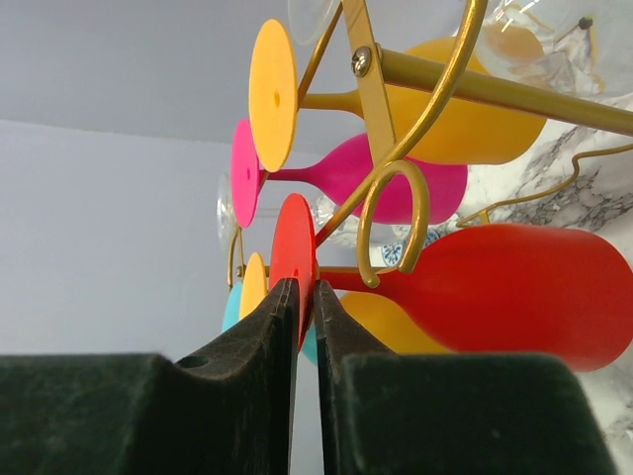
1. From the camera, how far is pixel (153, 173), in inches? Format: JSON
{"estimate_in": 31.3}
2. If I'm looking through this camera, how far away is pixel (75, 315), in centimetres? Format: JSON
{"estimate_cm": 67.2}
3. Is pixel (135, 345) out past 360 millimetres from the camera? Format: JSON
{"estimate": true}
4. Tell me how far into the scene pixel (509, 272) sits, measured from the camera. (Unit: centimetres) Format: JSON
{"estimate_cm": 18.0}
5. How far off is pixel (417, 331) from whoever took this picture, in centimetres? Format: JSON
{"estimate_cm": 24.9}
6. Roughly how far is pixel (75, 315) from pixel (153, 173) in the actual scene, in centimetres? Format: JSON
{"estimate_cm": 30.7}
